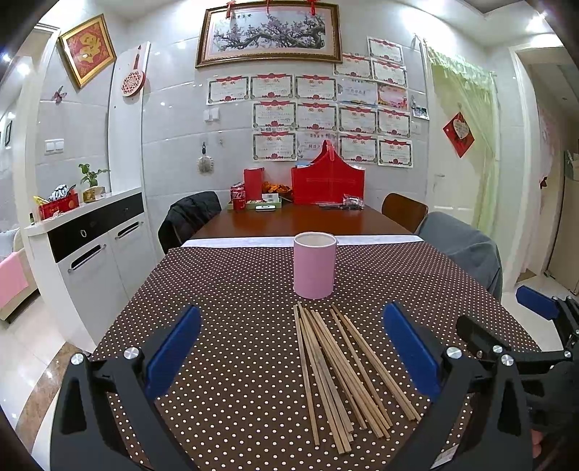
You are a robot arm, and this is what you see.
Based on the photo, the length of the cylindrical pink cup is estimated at 127 mm.
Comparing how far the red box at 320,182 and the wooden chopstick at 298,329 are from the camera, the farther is the red box.
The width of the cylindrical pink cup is 75 mm.
